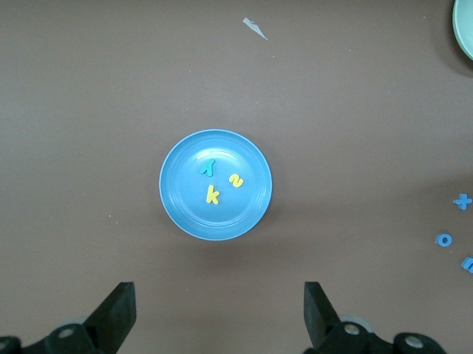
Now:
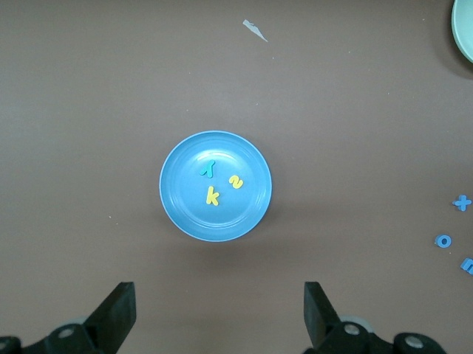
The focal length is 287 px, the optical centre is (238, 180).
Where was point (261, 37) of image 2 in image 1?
[261, 35]
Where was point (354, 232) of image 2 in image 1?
[354, 231]
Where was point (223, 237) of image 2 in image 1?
[223, 236]
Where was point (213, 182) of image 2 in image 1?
[213, 181]
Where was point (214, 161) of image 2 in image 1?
[214, 160]
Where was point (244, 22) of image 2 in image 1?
[245, 20]
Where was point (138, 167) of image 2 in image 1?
[138, 165]
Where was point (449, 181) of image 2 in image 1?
[450, 180]
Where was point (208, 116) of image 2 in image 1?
[208, 115]
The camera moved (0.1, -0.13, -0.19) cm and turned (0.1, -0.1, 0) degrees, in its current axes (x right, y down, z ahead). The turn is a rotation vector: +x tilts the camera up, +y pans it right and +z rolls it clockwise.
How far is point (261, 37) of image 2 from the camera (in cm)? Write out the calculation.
In image 1: (261, 35)
Lens distortion: small
With the camera's turn undone = (261, 35) rotated by (-0.1, 0.1, 0) degrees = (261, 36)
Parallax in y = 36 − 37 = -1 px, too small to triangulate
Estimated depth ≈ 50.1 cm
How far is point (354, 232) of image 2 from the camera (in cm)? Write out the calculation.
In image 1: (354, 231)
Lens distortion: small
With the camera's turn undone = (354, 231) rotated by (-0.1, 0.1, 0) degrees = (355, 232)
Parallax in x = 355 − 354 = 1 px, too small to triangulate
Estimated depth ≈ 53.5 cm
